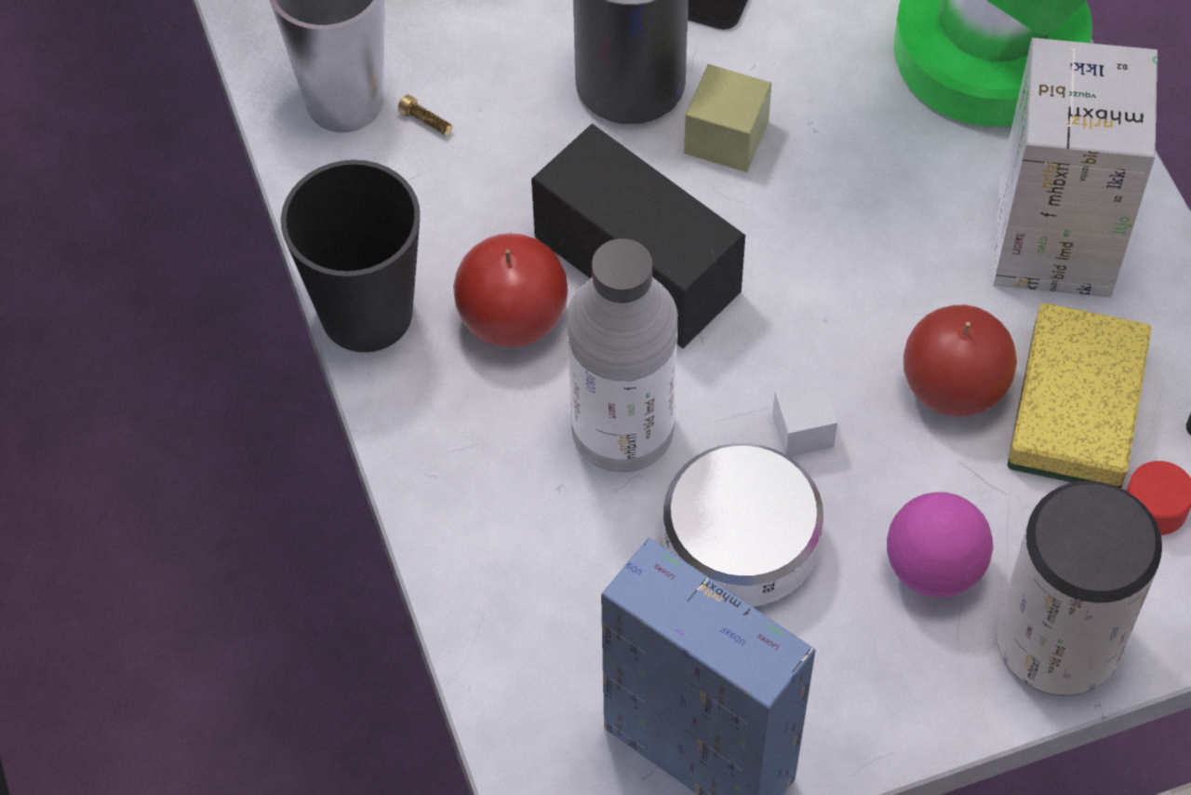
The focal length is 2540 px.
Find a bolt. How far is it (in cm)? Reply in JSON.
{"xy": [423, 114], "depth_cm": 150.1}
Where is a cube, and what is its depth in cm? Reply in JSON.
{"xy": [727, 117], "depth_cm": 146.0}
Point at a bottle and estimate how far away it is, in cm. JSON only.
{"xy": [622, 360], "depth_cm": 128.9}
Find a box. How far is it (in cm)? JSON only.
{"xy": [702, 679], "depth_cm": 117.2}
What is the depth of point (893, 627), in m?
1.34
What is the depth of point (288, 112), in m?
1.51
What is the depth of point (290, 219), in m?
1.37
